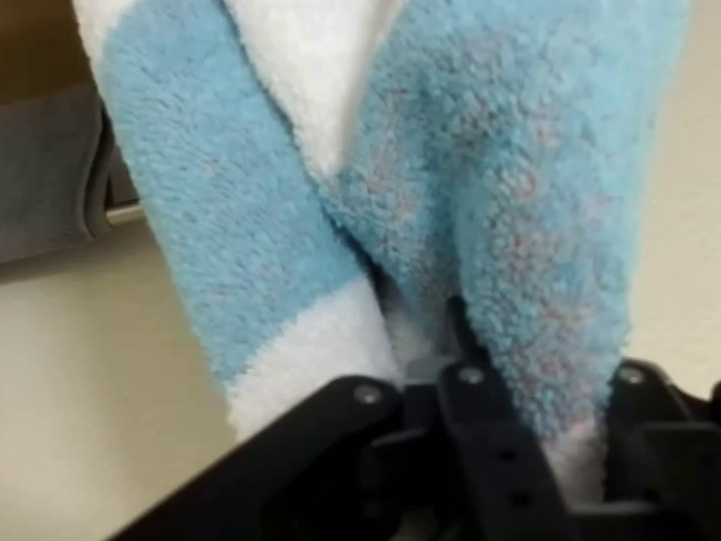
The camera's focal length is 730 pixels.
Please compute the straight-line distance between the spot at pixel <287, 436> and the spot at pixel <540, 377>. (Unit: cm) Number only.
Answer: 4.7
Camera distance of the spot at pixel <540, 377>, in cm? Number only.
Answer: 12.9
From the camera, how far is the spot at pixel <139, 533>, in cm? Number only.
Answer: 9.0
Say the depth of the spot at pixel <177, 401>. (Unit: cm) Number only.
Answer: 58.5
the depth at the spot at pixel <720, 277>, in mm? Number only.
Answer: 512
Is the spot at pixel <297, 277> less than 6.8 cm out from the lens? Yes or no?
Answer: No
